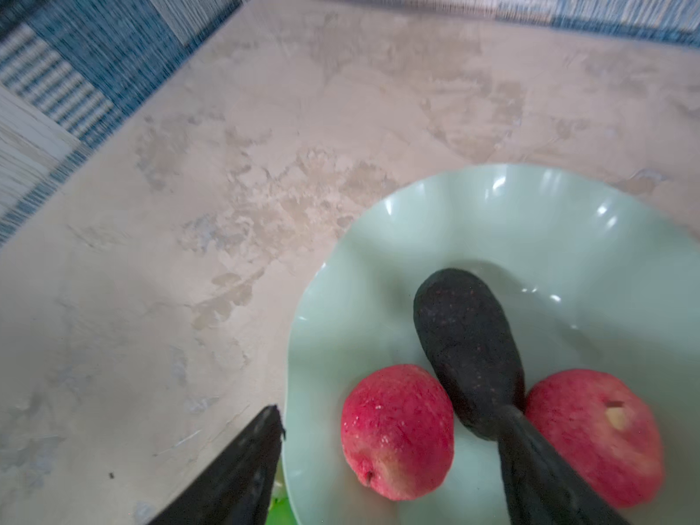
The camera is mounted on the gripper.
Input: Left of the end effector or right of it, where's the dark avocado near (462, 325)? Reply in plain English.
Output: Right, judging by the image.
Input: The distance from the gripper fingertips to the pale mint-green bowl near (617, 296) is what? Reply in plain English.
Output: Close to 5.9 inches.
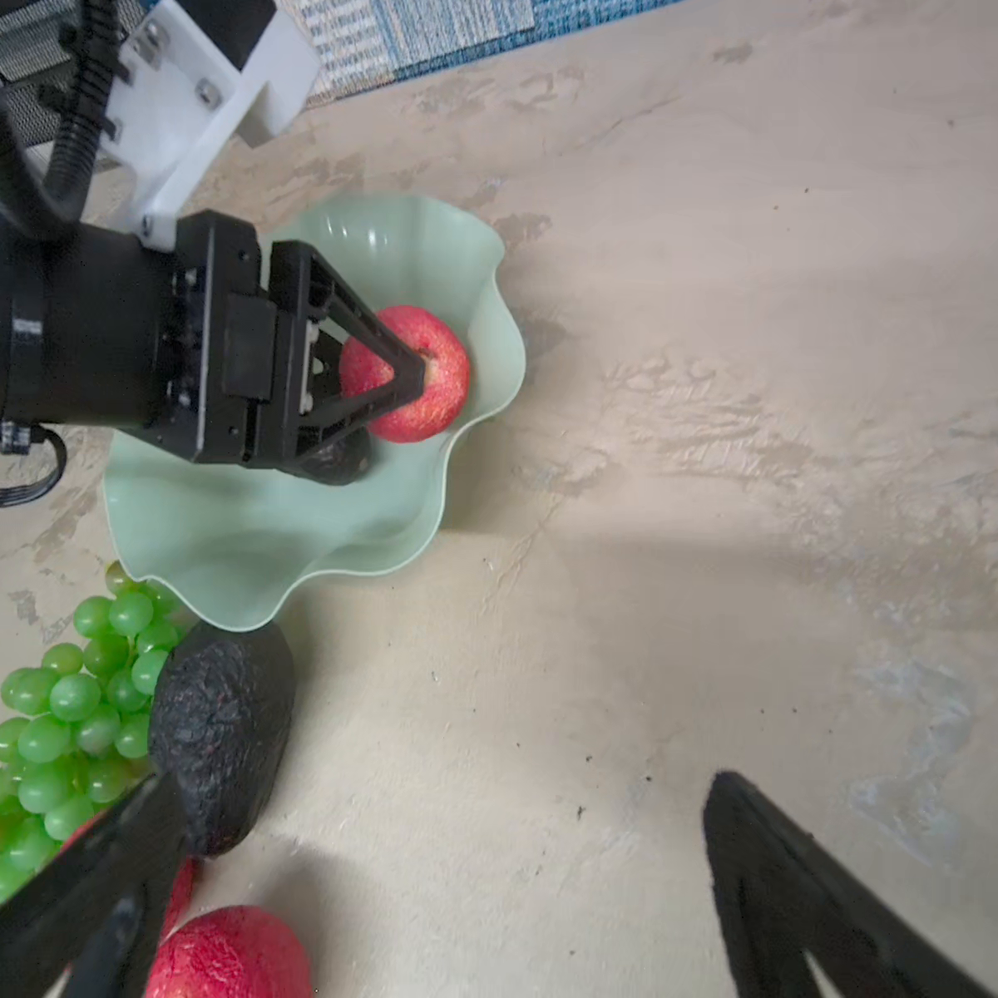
Input: Left of the end effector or right of it, where's the pale mint-green bowl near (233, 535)? Reply in plain English.
Output: Left, judging by the image.
